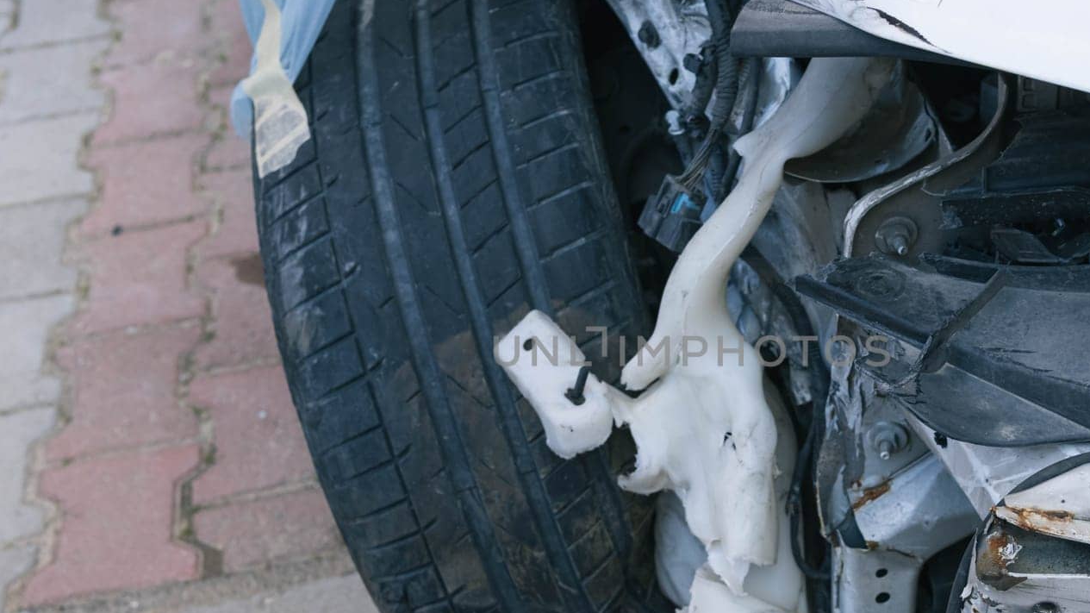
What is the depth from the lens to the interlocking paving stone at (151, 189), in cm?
323.2
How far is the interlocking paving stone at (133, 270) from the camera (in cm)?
295.5
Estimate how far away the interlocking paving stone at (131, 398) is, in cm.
267.6
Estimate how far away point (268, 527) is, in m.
2.38
